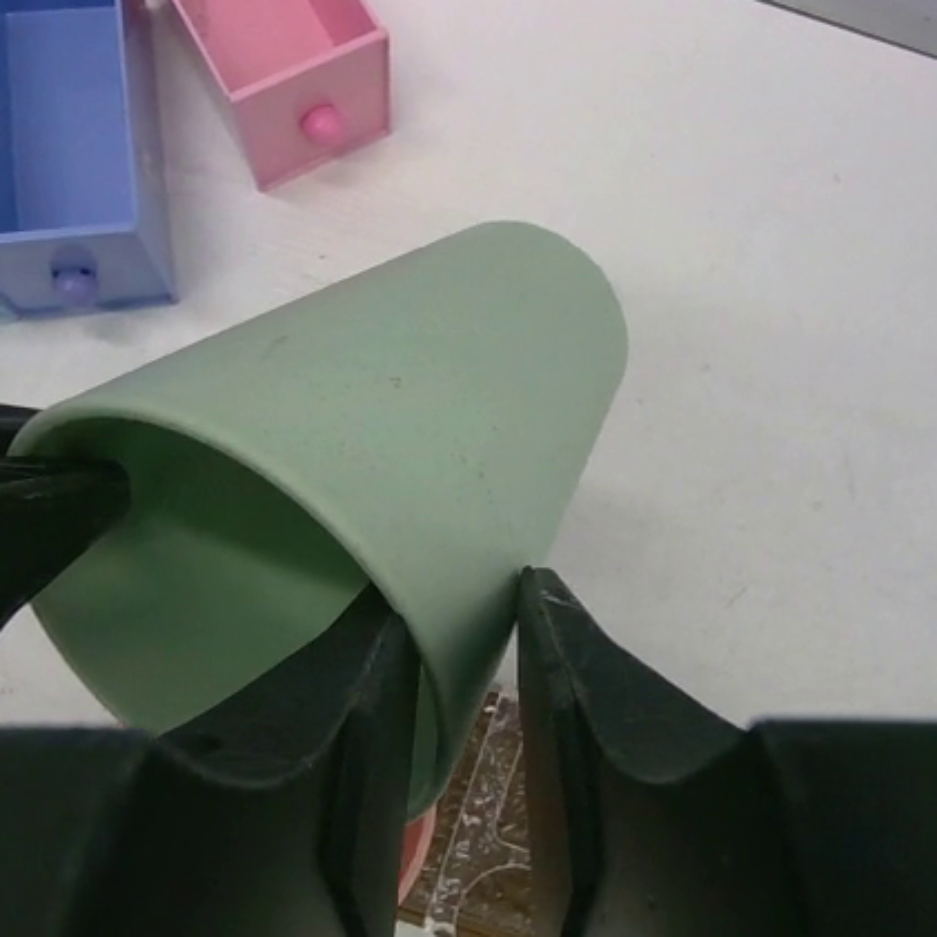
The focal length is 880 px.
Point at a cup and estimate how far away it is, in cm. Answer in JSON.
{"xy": [386, 432], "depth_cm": 12.5}
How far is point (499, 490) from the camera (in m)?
0.140
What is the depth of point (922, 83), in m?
0.477
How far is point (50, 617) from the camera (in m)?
0.152
